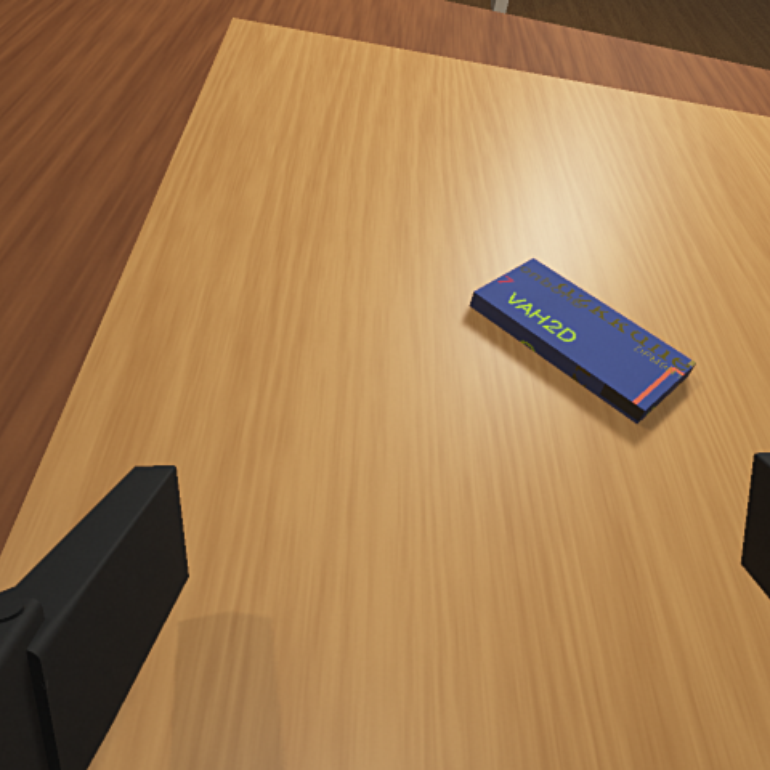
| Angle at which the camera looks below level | 44 degrees |
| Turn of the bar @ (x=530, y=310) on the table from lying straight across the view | 44 degrees |
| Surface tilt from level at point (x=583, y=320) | 0 degrees |
